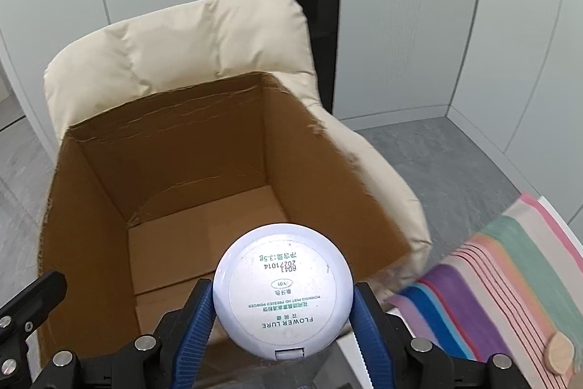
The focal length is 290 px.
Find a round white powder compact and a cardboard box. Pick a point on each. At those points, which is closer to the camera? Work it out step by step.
Round white powder compact: pixel (282, 292), depth ≈ 10.8 cm
Cardboard box: pixel (98, 216), depth ≈ 34.3 cm
Compare the depths: 10.8 < 34.3
Closer: round white powder compact
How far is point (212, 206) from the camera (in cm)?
48.8
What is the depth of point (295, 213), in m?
0.43
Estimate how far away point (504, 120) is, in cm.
102.8
